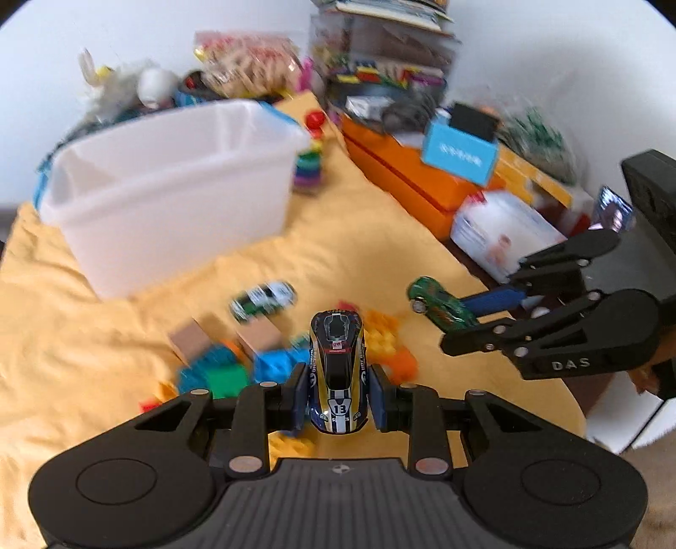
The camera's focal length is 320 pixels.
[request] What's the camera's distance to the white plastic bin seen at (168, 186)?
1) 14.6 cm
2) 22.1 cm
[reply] 2) 22.1 cm
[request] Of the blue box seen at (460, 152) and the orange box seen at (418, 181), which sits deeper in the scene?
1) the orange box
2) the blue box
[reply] 1) the orange box
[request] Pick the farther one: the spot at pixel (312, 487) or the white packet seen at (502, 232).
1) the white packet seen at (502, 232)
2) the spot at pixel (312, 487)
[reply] 1) the white packet seen at (502, 232)
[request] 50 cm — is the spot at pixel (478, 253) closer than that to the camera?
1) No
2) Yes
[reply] 2) Yes
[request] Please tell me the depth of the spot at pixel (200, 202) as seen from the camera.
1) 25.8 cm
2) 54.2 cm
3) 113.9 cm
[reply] 1) 25.8 cm
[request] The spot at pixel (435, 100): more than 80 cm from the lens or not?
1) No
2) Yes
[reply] 1) No
